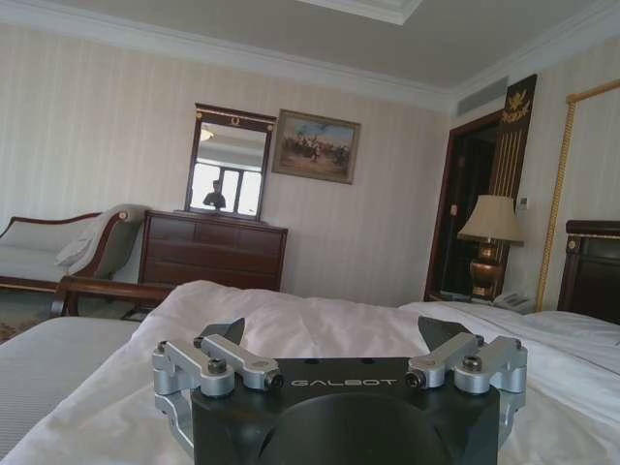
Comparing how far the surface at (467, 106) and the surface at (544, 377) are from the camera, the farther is the surface at (467, 106).
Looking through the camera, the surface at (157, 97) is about 11.4 ft away.
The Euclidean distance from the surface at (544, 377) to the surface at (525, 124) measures 7.6 ft.
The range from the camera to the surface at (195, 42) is 11.5 ft.
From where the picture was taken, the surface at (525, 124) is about 9.2 ft away.
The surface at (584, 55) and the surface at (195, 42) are 10.1 ft apart.
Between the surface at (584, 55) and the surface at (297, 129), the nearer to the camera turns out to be the surface at (584, 55).
